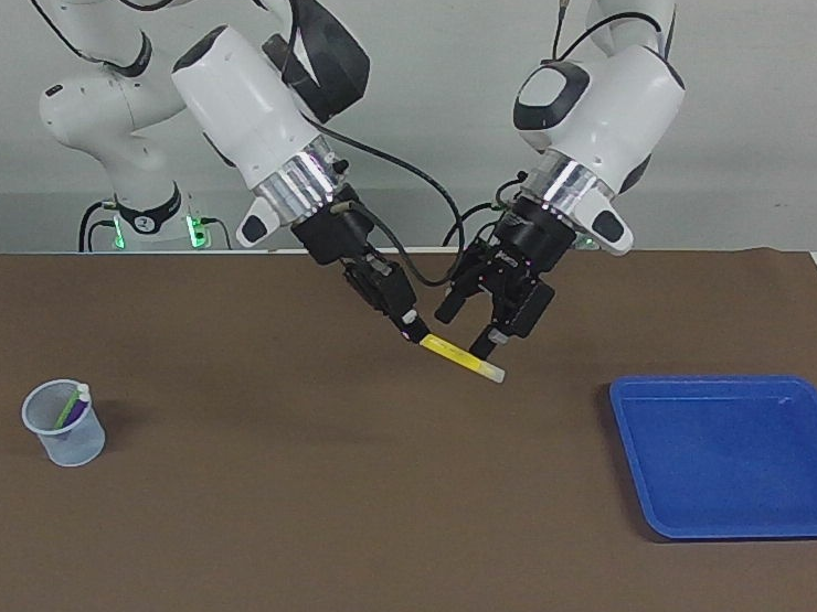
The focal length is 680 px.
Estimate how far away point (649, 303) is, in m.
1.172
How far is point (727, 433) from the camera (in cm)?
102.0
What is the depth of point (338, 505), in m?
0.951
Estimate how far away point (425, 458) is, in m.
0.997
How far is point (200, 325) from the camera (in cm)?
113.5
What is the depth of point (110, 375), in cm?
107.3
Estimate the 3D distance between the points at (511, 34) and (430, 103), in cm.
24.4
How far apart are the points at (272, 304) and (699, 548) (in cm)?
75.3
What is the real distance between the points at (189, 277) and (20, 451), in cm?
40.6
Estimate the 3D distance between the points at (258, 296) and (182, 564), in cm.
48.4
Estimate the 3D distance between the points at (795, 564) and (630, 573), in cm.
22.6
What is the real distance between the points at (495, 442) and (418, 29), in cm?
104.9
